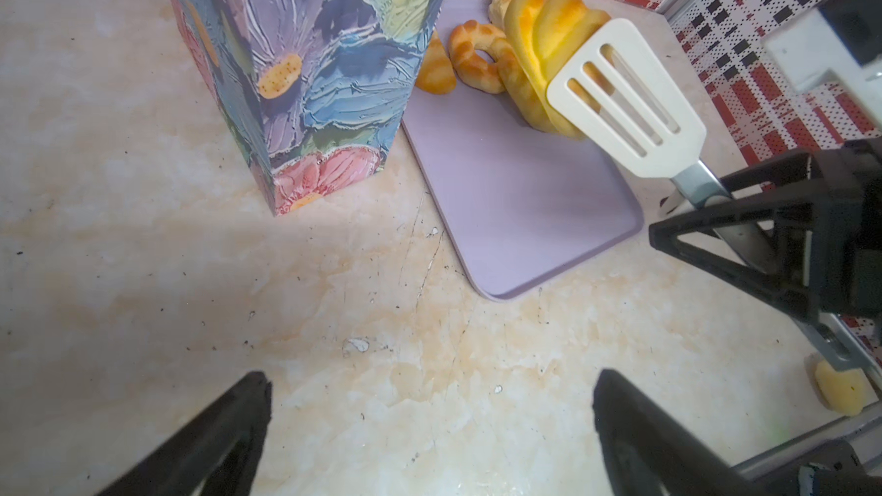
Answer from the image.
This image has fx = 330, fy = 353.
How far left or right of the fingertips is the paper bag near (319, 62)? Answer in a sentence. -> Seen from the wrist camera, the paper bag near (319, 62) is offset from the fingertips by 5.5 cm left.
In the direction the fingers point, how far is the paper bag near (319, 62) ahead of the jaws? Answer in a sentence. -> The along-axis distance from the fingertips to the paper bag near (319, 62) works out to 11.9 cm.
